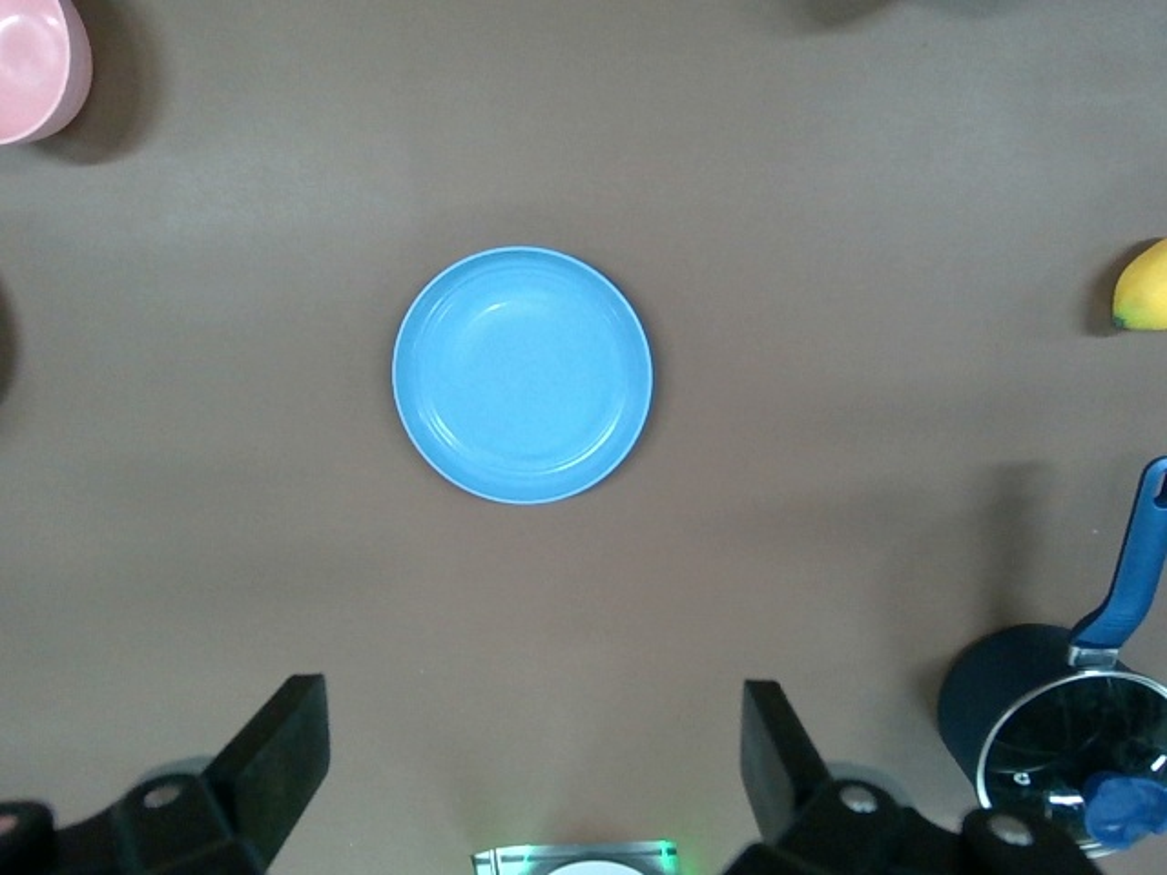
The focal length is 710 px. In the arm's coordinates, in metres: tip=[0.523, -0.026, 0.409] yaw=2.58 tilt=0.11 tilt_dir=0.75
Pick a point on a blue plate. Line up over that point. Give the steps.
Blue plate: pixel (520, 356)
Spot straight below the gripper: (583, 404)
Gap right in the image ≈ -0.048 m
Gap up in the image ≈ 0.038 m
Image right, in the arm's axes = (cos(yaw), sin(yaw)) = (cos(2.58), sin(2.58)) = (-0.846, 0.533)
Image up, in the arm's axes = (-sin(yaw), cos(yaw)) = (-0.533, -0.846)
Move = gap right × image right + gap up × image up = -0.048 × (-0.846, 0.533) + 0.038 × (-0.533, -0.846) = (0.020, -0.058) m
Target = tip + move = (0.523, -0.026) + (0.020, -0.058) = (0.543, -0.084) m
Length of the move = √(0.020² + (-0.058)²) = 0.061 m
Lined up before the move (within 0.02 m)? 0.061 ≥ 0.02, so no
